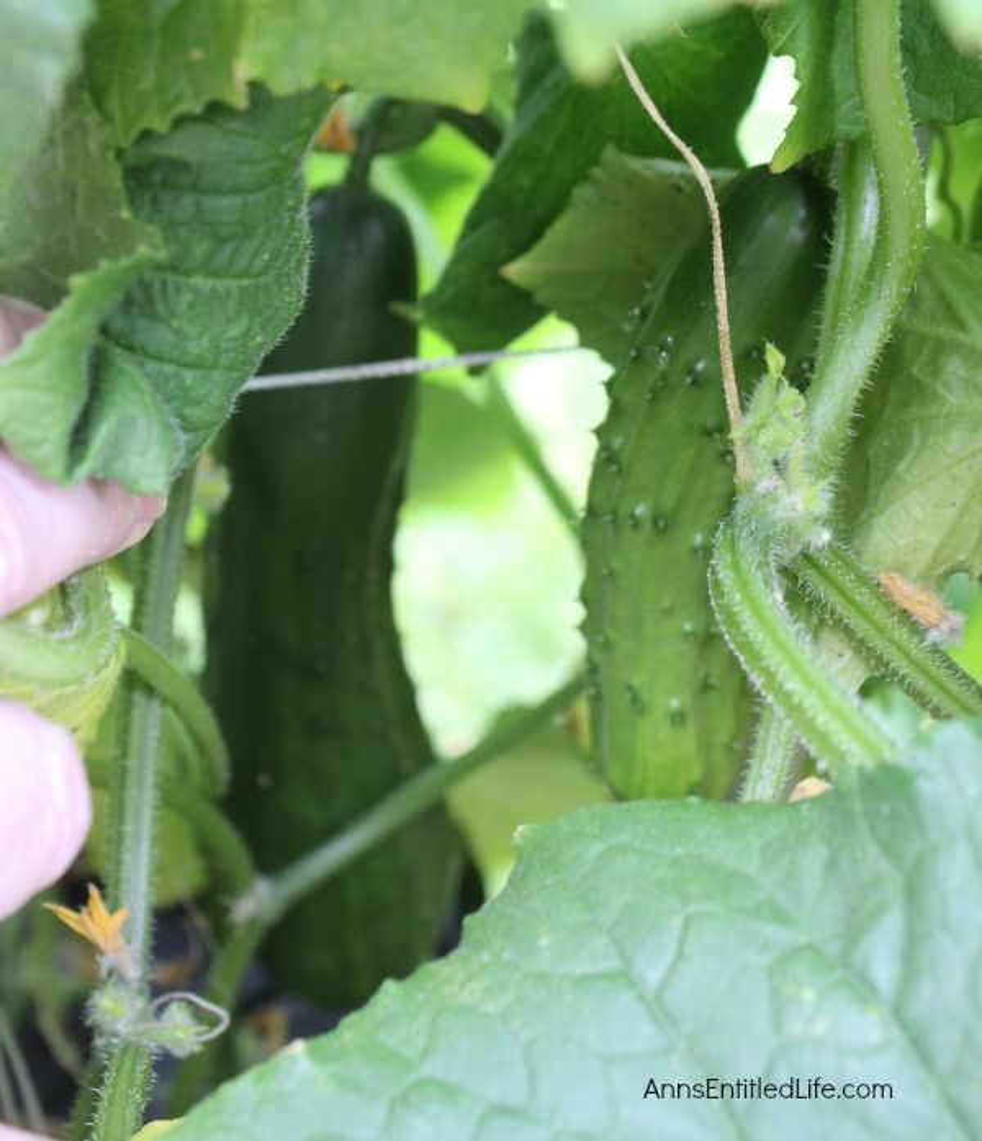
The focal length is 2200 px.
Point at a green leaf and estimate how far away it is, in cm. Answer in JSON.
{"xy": [573, 149], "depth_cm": 43.4}
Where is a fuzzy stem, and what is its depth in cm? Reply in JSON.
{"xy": [347, 853], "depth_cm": 50.4}
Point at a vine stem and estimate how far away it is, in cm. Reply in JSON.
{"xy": [716, 262], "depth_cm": 36.2}
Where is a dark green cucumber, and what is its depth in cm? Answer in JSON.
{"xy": [326, 619], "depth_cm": 51.2}
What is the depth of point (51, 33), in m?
0.284
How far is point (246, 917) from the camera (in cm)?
48.4
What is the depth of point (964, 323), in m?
0.382
